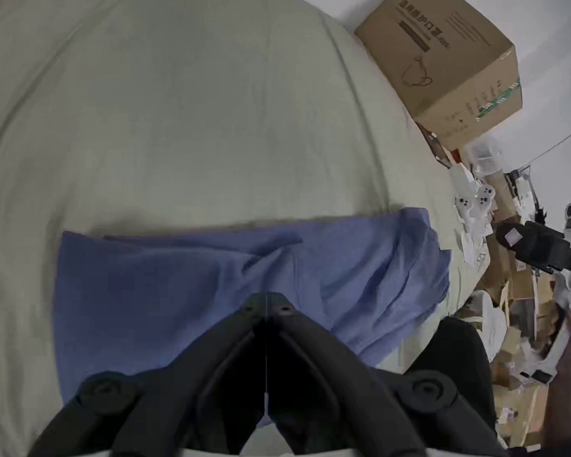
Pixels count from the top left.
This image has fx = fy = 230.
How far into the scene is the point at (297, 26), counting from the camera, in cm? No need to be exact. Looks like 44 cm.
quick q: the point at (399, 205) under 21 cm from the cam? No
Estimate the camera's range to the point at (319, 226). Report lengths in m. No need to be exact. The point at (319, 226) sits about 0.23 m away.
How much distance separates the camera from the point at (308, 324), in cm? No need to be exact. It's 8 cm away.
